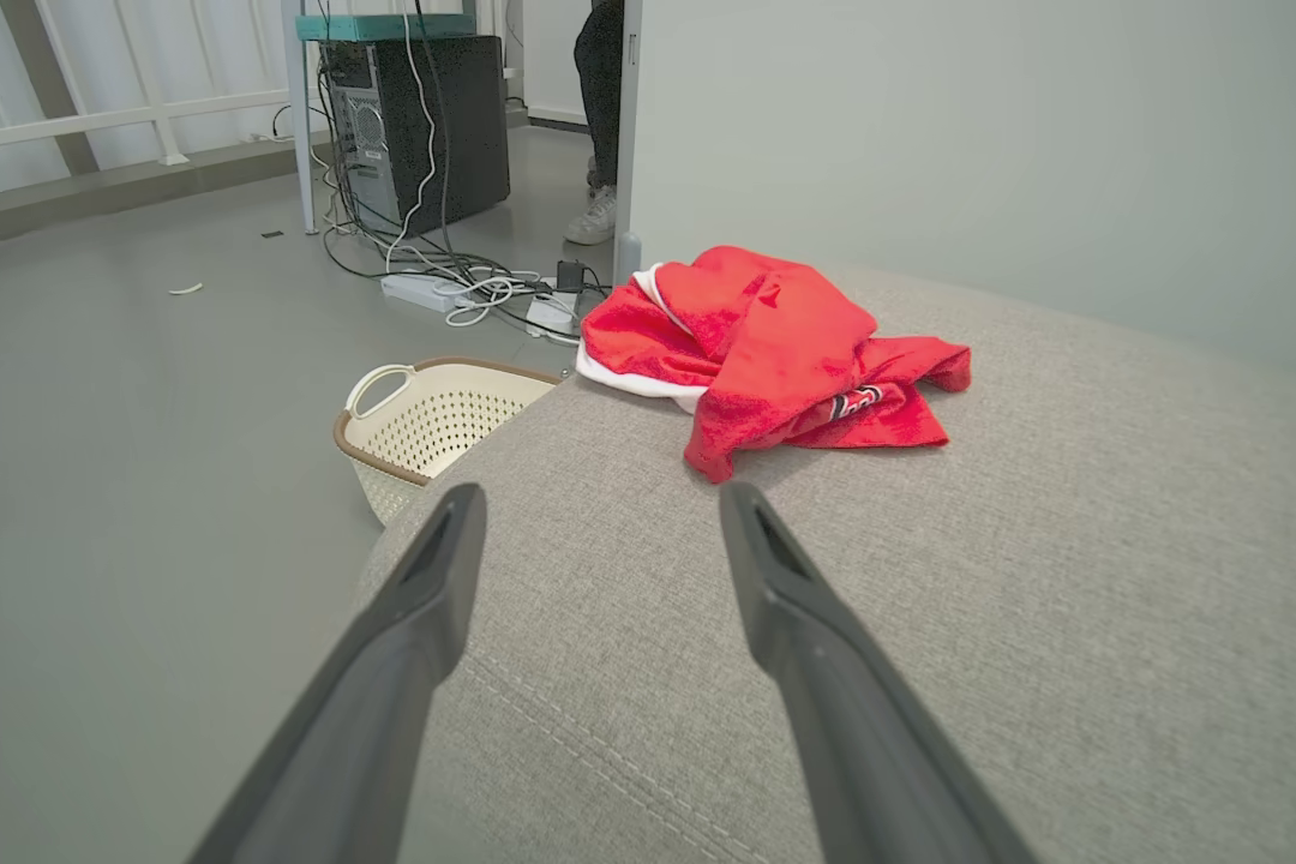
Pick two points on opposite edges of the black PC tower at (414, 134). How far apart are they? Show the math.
Physical size ≈ 46.7 cm
Edges: (339, 140), (505, 129)
Size in pixels = √((505 - 339)² + (140 - 129)²) = 166 px
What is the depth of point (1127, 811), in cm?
16.0
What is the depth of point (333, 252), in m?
1.55
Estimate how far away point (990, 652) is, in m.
0.20
